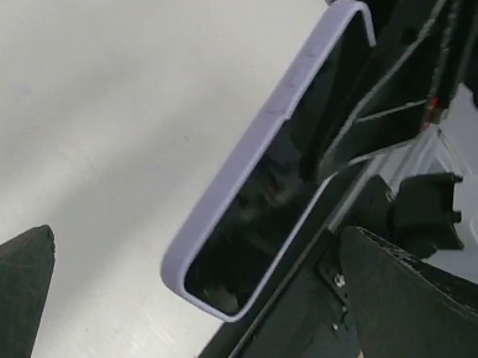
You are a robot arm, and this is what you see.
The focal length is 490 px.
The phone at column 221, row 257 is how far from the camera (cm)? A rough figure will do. 20 centimeters
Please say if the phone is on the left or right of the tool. Right
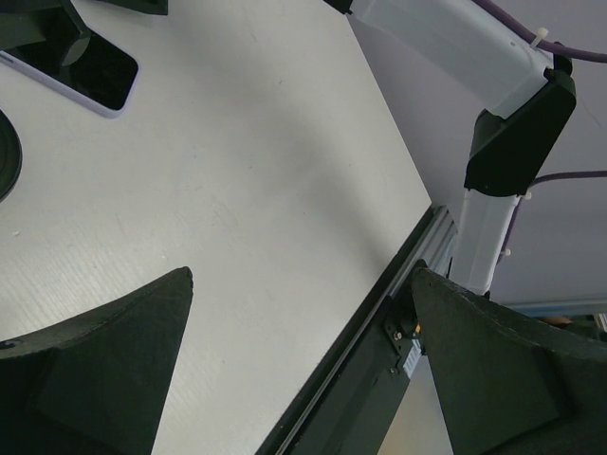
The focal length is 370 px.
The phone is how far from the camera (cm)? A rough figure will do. 35 centimeters
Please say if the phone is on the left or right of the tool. Left
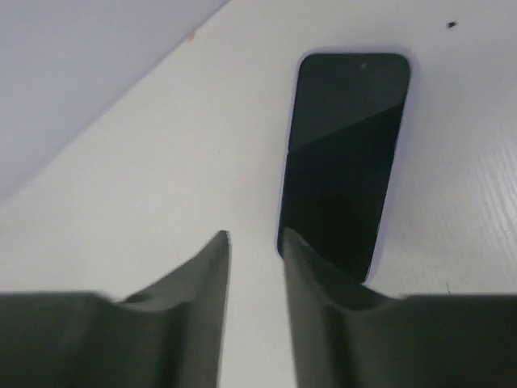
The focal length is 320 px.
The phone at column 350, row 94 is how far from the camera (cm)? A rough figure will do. 20 centimeters
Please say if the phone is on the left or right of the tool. Right
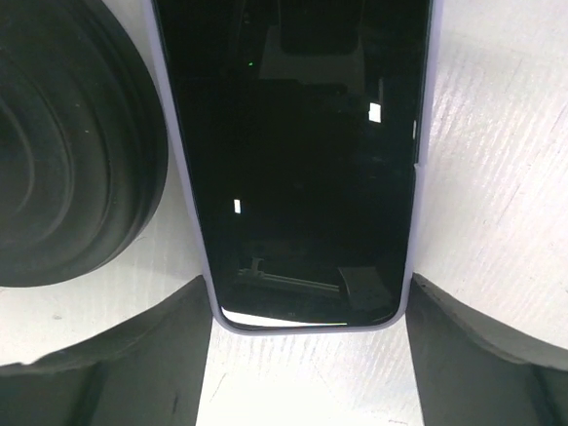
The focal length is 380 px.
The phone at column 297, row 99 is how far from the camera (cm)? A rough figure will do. 11 centimeters
